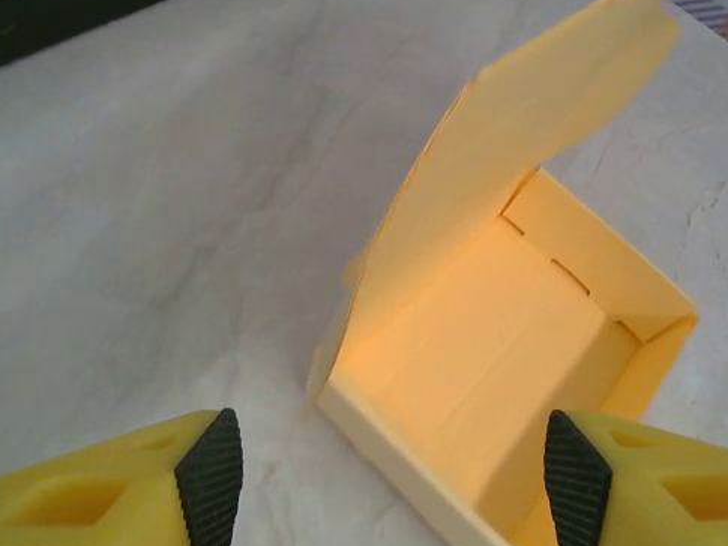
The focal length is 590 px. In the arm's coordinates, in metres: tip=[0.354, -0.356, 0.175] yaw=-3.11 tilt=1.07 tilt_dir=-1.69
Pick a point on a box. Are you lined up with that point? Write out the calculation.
Box: at (494, 360)
Going straight down, the gripper lands at: (276, 542)
Gap right in the picture ≈ 0.093 m
Gap up in the picture ≈ 0.077 m
Picture right, in the arm's axes = (cos(yaw), sin(yaw)) = (cos(-3.11), sin(-3.11)) = (-1.000, -0.032)
Picture up, in the arm's axes = (-sin(yaw), cos(yaw)) = (0.032, -1.000)
Move = gap right × picture right + gap up × picture up = 0.093 × (-1.000, -0.032) + 0.077 × (0.032, -1.000) = (-0.091, -0.080) m
New position = tip + move = (0.354, -0.356) + (-0.091, -0.080) = (0.263, -0.436) m
Length of the move = √((-0.091)² + (-0.080)²) = 0.121 m
Lined up (within 0.02 m)? 0.121 ≥ 0.02, so no
